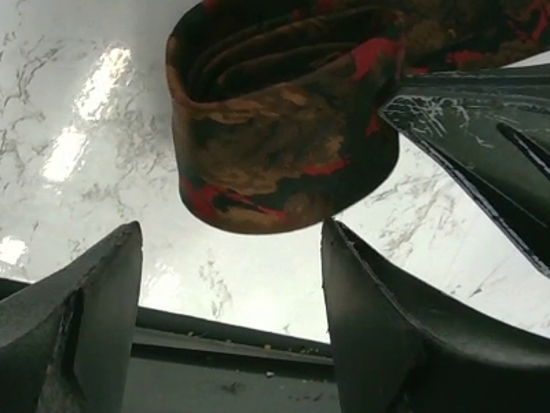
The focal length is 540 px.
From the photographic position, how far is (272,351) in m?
0.32

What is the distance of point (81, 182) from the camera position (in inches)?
7.75

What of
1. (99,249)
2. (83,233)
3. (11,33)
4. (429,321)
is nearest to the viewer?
(429,321)

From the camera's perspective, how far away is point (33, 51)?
0.16m

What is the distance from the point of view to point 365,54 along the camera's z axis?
0.16m

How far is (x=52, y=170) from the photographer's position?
7.43 inches

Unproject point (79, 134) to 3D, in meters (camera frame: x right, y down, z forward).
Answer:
(-0.069, -0.025, 0.185)

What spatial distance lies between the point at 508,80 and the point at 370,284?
0.309ft

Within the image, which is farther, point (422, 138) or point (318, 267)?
point (318, 267)

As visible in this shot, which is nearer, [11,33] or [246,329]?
[11,33]

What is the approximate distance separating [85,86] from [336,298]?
10.9 cm

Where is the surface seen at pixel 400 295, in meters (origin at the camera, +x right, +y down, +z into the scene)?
(0.022, 0.015, 0.097)

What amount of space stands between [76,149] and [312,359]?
0.21 meters

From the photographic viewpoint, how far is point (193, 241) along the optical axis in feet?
0.78

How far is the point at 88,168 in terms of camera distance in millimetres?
194

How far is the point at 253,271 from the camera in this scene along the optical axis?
266 millimetres

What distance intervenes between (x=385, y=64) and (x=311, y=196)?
47 millimetres

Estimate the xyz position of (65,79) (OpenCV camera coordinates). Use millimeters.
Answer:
(-69, -42, 171)

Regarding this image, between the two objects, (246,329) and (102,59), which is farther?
(246,329)

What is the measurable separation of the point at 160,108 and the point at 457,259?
21.8cm

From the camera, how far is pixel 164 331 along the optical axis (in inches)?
10.52

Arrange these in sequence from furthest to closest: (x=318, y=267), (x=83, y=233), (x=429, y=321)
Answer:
1. (x=318, y=267)
2. (x=83, y=233)
3. (x=429, y=321)

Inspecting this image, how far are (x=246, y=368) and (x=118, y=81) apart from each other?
0.19 metres
